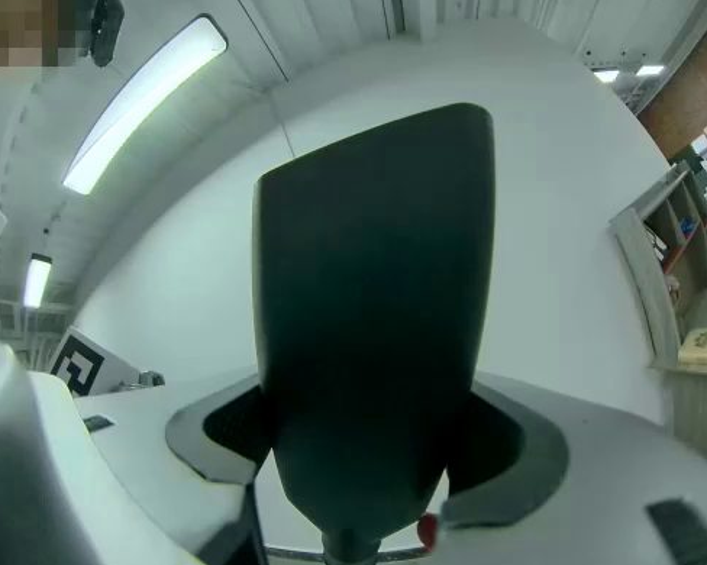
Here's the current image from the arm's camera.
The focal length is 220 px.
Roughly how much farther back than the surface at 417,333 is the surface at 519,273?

About 583 millimeters

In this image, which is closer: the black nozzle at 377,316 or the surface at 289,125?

The black nozzle at 377,316

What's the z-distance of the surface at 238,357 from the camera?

About 876 millimeters

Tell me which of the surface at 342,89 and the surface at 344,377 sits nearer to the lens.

The surface at 344,377

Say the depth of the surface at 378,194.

About 61 millimeters

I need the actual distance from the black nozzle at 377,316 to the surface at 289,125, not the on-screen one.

About 1257 millimeters

